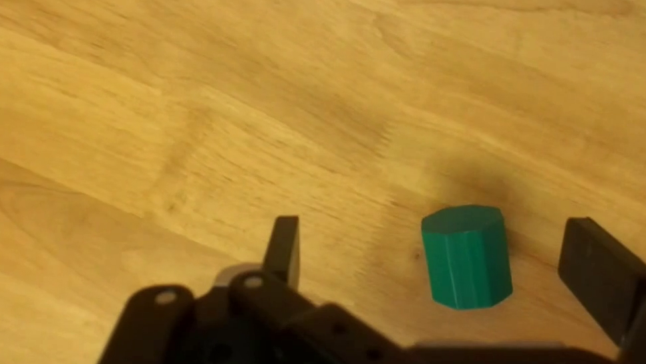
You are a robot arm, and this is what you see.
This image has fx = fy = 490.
Of the two, the surface at (214, 306) and the green block at (467, 258), which is closest to the camera?
[1] the surface at (214, 306)
[2] the green block at (467, 258)
1

Let me know the depth of the surface at (596, 227).
[1] 227 mm
[2] 144 mm
2

how far away is the surface at (479, 1) from the camera in this shot
[1] 156 mm
[2] 225 mm
2

